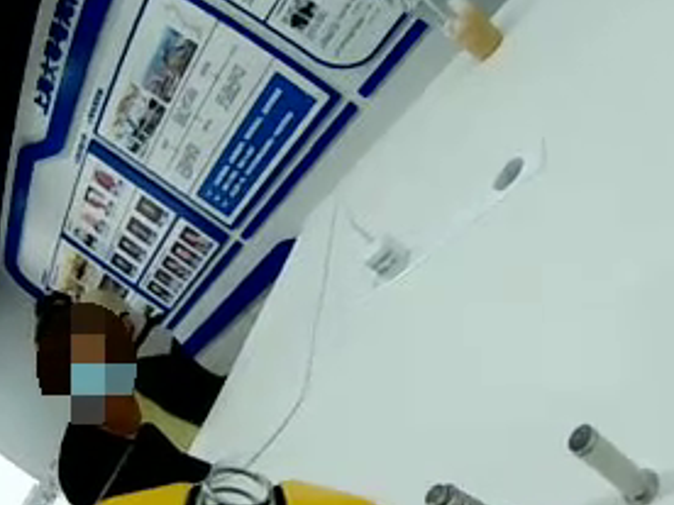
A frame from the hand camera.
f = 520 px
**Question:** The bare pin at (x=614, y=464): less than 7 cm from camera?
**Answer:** No

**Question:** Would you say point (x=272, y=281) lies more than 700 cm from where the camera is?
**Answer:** No

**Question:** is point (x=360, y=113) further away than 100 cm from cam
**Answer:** Yes

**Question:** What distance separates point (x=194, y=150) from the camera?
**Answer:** Looks like 276 cm.

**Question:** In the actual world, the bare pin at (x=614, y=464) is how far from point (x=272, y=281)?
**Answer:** My estimate is 324 cm.

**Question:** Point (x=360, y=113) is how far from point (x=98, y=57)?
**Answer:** 147 cm

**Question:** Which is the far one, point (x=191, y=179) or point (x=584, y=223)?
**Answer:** Point (x=191, y=179), it's more distant.

